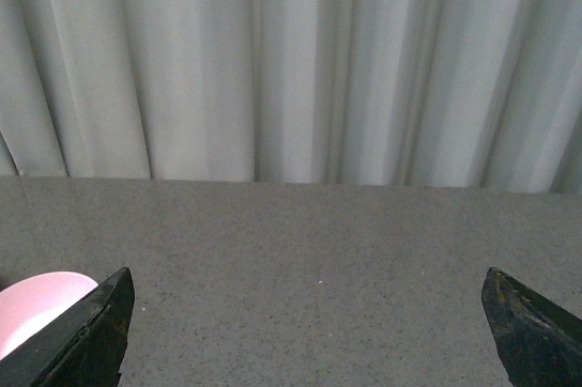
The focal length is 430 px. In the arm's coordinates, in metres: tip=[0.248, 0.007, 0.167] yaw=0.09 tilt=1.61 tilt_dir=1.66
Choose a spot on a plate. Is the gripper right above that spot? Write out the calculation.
Plate: pixel (34, 300)
Going straight down, the gripper lands: below the picture
Error right in the picture ≈ -0.254 m
Error up in the picture ≈ 0.254 m
Picture right, in the arm's axes = (cos(yaw), sin(yaw)) = (cos(0.09), sin(0.09)) = (0.996, 0.090)
Picture up, in the arm's axes = (-sin(yaw), cos(yaw)) = (-0.090, 0.996)
Move = error right × picture right + error up × picture up = -0.254 × (0.996, 0.090) + 0.254 × (-0.090, 0.996) = (-0.276, 0.230) m
New position = tip + move = (0.248, 0.007) + (-0.276, 0.230) = (-0.028, 0.237) m
Distance to move = √((-0.276)² + 0.230²) = 0.359 m
Lined up (within 0.02 m)? 0.359 ≥ 0.02, so no
